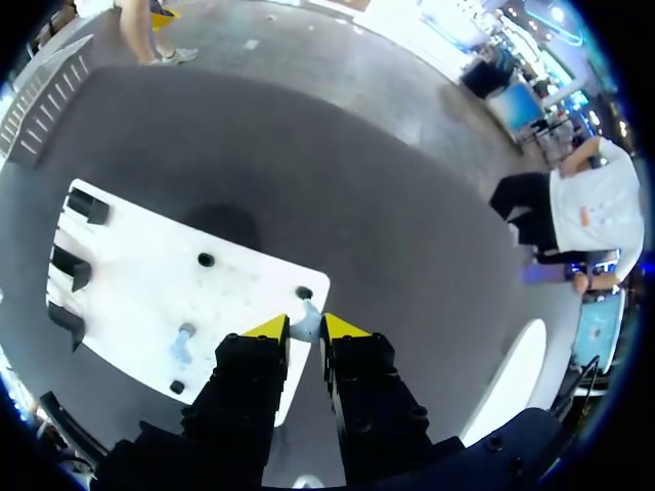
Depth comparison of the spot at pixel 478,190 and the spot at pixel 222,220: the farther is the spot at pixel 478,190.
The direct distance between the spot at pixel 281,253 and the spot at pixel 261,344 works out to 3.9 inches.
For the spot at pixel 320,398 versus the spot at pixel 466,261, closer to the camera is the spot at pixel 320,398.
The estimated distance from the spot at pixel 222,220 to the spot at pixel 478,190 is 13.5 inches.
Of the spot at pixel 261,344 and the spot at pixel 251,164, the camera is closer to the spot at pixel 261,344.
